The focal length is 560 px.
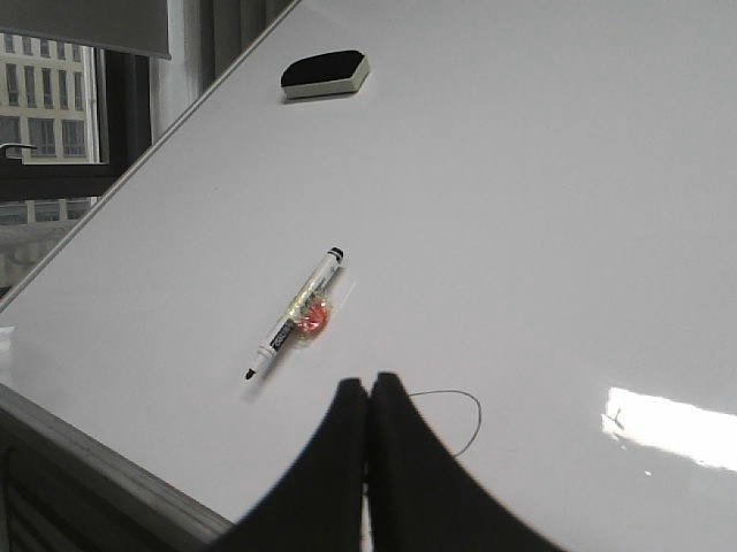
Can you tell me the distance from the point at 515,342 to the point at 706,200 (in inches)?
6.91

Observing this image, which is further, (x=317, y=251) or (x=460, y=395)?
(x=317, y=251)

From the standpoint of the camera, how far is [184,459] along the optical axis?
1.444 ft

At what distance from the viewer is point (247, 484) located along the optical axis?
0.407 m

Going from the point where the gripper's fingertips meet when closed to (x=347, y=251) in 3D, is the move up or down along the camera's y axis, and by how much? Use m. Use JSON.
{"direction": "up", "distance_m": 0.044}

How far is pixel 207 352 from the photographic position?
1.652 ft

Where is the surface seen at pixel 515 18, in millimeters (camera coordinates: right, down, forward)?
(167, -288, 668)

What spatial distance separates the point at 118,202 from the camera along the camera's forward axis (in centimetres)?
73.8

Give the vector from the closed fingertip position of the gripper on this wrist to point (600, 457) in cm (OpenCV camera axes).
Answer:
(13.3, 8.2, 21.8)

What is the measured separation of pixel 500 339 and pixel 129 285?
1.345ft

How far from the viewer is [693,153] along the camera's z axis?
1.463 feet

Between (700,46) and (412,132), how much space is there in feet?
0.903

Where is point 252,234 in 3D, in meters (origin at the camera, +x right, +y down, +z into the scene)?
(-0.126, -0.031, 0.591)

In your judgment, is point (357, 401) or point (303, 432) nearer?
point (357, 401)

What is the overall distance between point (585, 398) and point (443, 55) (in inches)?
18.19

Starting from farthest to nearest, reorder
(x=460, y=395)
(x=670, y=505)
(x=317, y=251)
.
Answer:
(x=317, y=251) → (x=460, y=395) → (x=670, y=505)

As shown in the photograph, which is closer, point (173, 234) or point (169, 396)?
point (169, 396)

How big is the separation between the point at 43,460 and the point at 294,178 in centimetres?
36.3

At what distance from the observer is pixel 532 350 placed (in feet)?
1.288

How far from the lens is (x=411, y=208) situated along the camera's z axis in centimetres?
52.5

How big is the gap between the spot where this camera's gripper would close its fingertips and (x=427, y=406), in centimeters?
28.8

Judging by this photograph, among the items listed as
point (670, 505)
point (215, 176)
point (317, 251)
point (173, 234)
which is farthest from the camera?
point (215, 176)

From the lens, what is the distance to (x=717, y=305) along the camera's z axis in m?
0.366

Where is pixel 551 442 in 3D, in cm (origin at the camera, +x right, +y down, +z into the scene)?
(11.0, 11.0, 35.0)

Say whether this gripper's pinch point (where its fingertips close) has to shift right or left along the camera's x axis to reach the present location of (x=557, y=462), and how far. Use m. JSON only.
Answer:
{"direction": "right", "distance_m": 0.110}

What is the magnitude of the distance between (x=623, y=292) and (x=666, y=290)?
0.086ft

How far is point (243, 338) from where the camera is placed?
500 millimetres
